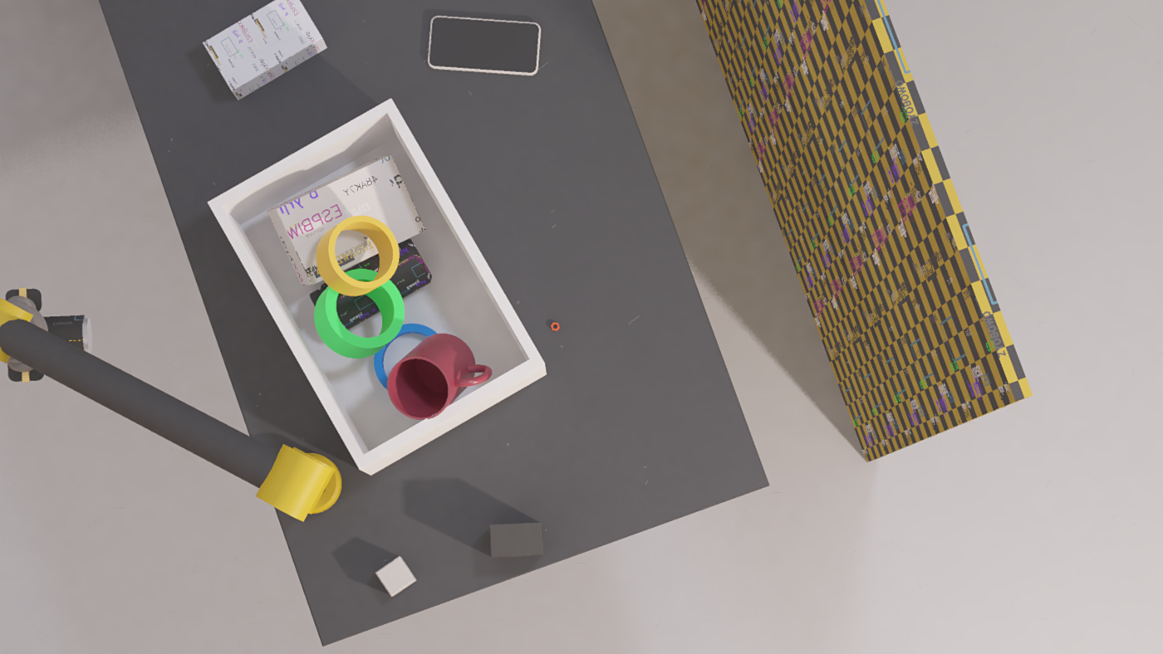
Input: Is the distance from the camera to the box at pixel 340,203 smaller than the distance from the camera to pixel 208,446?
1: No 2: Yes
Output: 1
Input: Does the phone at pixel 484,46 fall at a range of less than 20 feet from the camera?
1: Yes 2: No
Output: 1
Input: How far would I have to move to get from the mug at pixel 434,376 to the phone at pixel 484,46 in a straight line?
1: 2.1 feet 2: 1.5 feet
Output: 2
